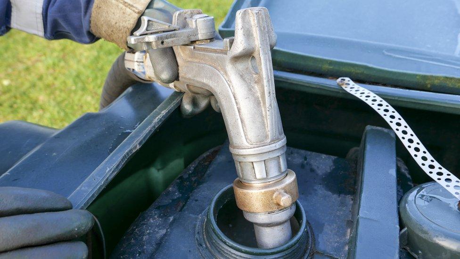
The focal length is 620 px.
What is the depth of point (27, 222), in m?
0.622
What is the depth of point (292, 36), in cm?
86.8
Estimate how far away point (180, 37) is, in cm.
72.6
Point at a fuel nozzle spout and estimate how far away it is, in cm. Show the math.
Pixel: (240, 109)
Opposite edges: (200, 11), (289, 239)
Apparent size = sqrt((289 - 200)^2 + (239 - 11)^2) = 245 px
Actual size ≈ 26.9 cm
Distance = focal length * actual size / apparent size = 620 * 26.9 / 245 = 68.1 cm
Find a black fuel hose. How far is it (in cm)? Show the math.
Pixel: (117, 82)
Opposite edges: (99, 110), (125, 52)
Apparent size = sqrt((125 - 99)^2 + (110 - 52)^2) = 64 px
Actual size ≈ 10.1 cm
Distance = focal length * actual size / apparent size = 620 * 10.1 / 64 = 97.8 cm
